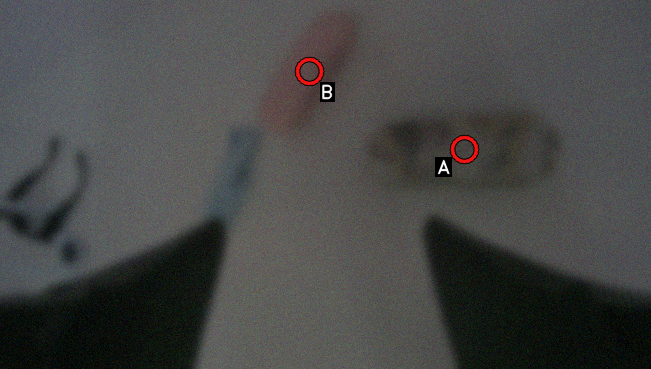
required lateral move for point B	Left.
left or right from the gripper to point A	Right.
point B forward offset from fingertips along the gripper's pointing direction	24 cm.
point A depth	27 cm.
